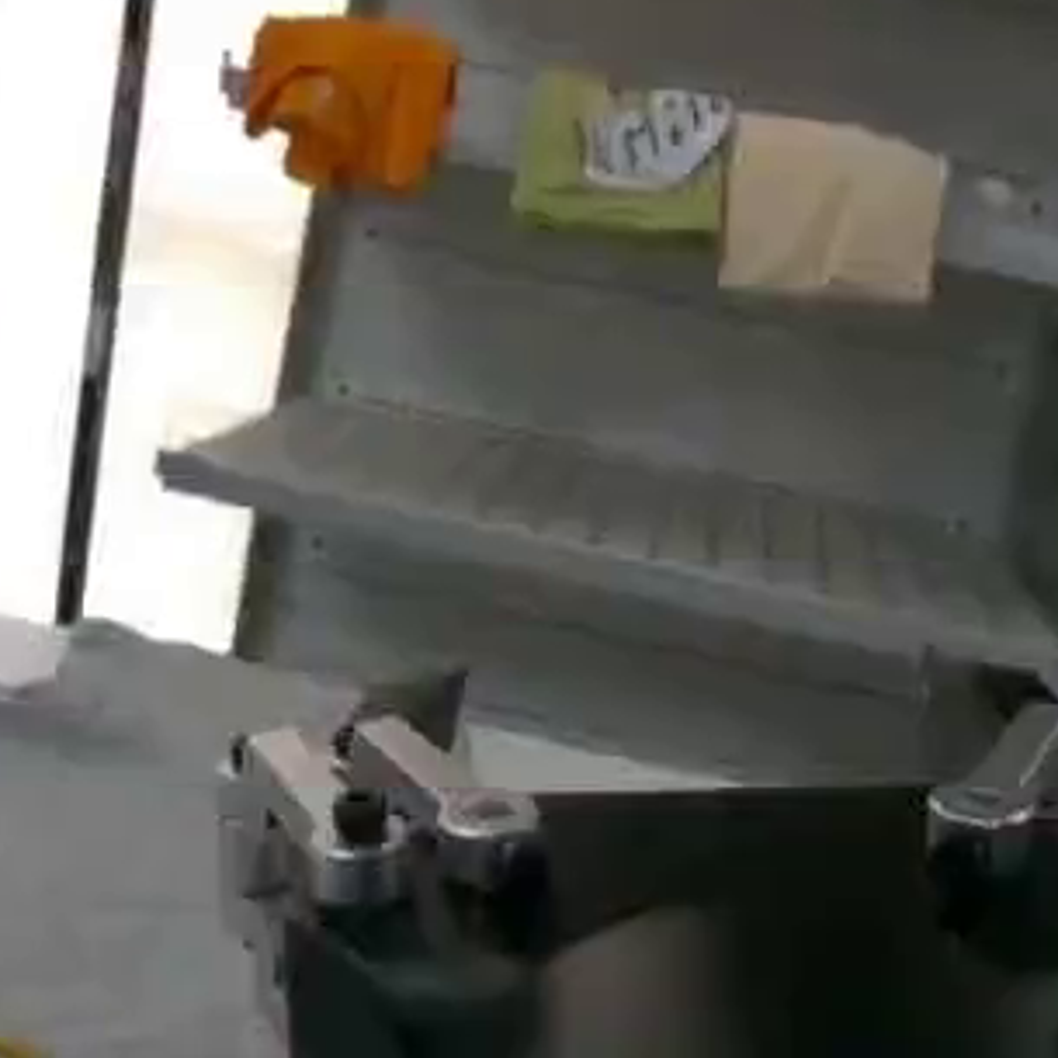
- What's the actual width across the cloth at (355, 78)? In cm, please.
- approx. 17.8cm
